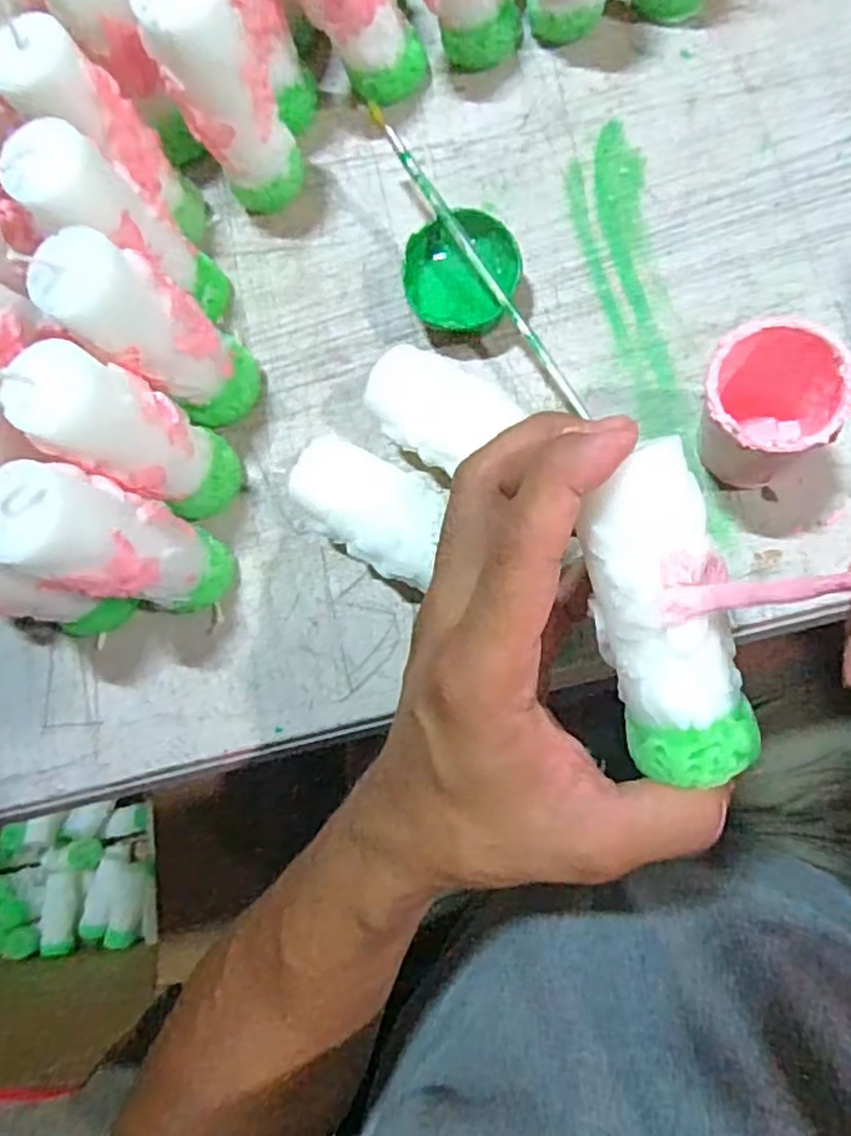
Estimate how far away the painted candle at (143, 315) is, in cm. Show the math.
Opposite edges: (37, 250), (258, 402)
Actual size ≈ 11.6 cm
Size in the image = sqrt((258 - 37)^2 + (402 - 250)^2) = 268 px
Focal length ≈ 720 px
Depth = focal length * actual size / size in the image = 720 * 11.6 / 268 = 31.2 cm
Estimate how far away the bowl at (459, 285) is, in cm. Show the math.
Opposite edges: (462, 207), (462, 334)
Actual size ≈ 6.0 cm
Size in the image = 334 - 207 = 127 px
Depth = focal length * actual size / size in the image = 720 * 6.0 / 127 = 34.0 cm
